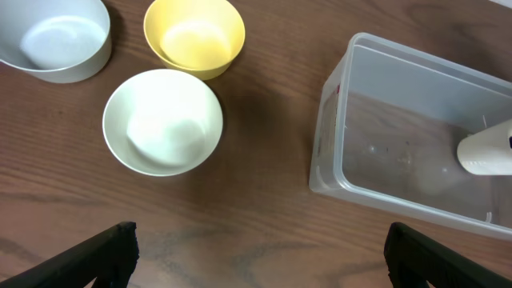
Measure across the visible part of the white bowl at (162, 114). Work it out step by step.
True size ≈ 12.1 cm
Edges: (102, 122), (222, 122)
Apparent size = 222 - 102 = 120 px
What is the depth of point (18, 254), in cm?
25.0
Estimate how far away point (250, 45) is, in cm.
37.6
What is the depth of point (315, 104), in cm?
37.0
